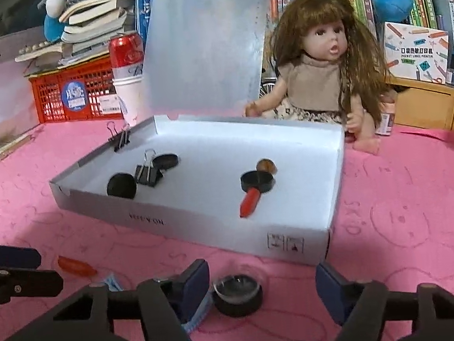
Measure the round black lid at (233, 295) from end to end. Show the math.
True size ≈ 3.3 cm
Edges: (212, 295), (262, 295)
Size in pixels = 262 - 212 = 50 px
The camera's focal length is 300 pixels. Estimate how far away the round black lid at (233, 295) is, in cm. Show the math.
Distance from the camera = focal length * true size / size in pixels = 300 * 3.3 / 50 = 19.8 cm
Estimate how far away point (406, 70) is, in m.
0.429
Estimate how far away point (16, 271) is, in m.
0.131
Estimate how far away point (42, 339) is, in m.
0.049
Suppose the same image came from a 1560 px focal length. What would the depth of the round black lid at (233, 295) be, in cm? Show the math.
Distance from the camera = focal length * true size / size in pixels = 1560 * 3.3 / 50 = 103.0 cm
